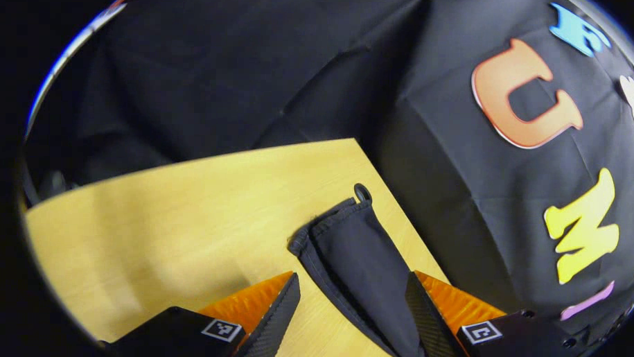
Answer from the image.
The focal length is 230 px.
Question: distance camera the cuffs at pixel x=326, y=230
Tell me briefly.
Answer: About 279 mm.

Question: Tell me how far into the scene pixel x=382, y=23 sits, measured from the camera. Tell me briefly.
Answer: Roughly 446 mm.

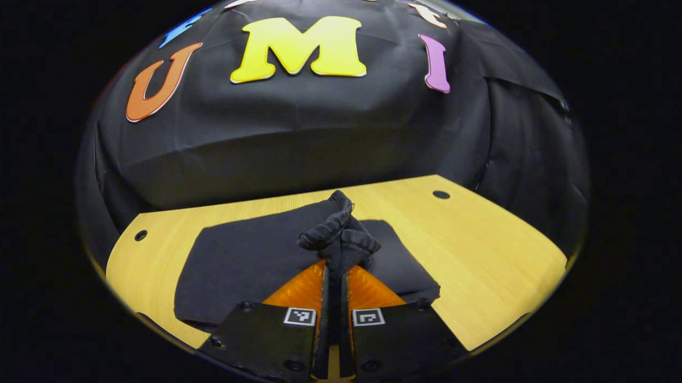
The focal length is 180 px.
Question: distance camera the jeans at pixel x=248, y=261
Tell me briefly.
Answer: About 188 mm.

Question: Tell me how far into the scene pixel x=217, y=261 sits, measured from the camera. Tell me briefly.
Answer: Roughly 176 mm.

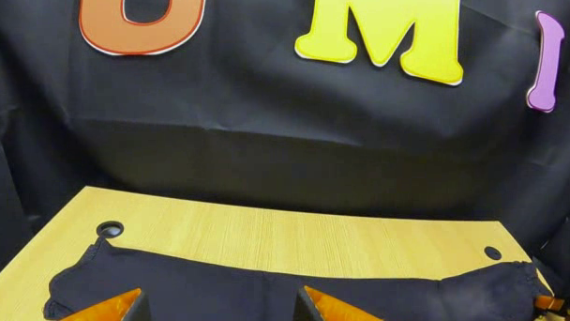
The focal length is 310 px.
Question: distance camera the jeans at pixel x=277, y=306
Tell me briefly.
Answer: About 375 mm.

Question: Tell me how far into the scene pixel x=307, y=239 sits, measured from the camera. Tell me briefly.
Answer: Roughly 547 mm.

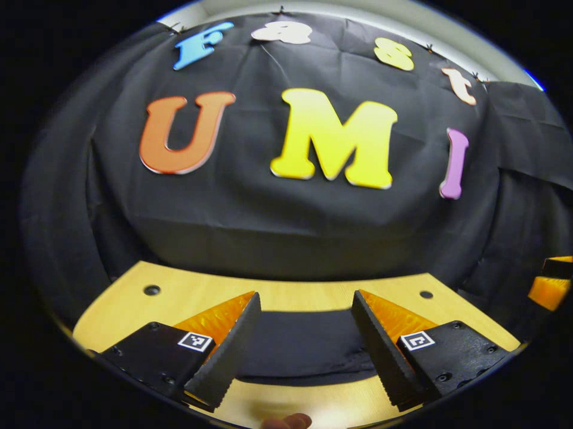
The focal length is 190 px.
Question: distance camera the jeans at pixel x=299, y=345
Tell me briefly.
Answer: About 289 mm.

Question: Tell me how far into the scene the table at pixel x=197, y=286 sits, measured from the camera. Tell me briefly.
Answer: Roughly 476 mm.

